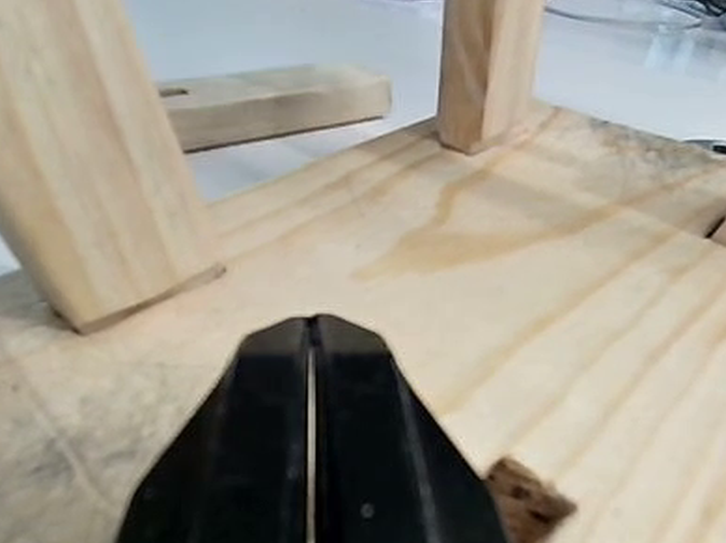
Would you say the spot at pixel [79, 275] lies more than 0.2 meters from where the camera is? no
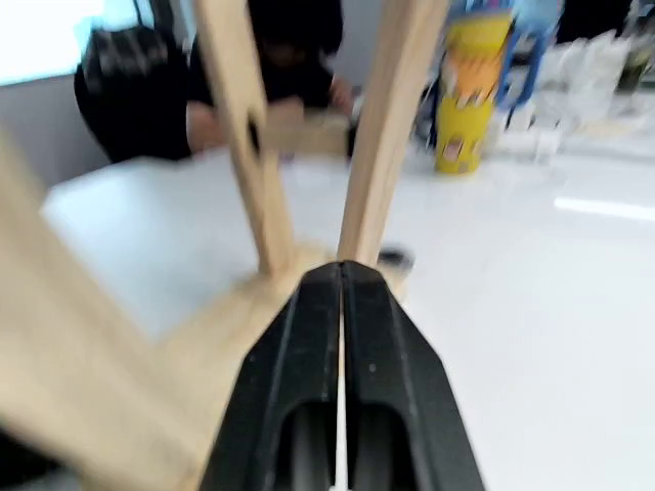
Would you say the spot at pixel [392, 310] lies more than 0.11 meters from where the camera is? no
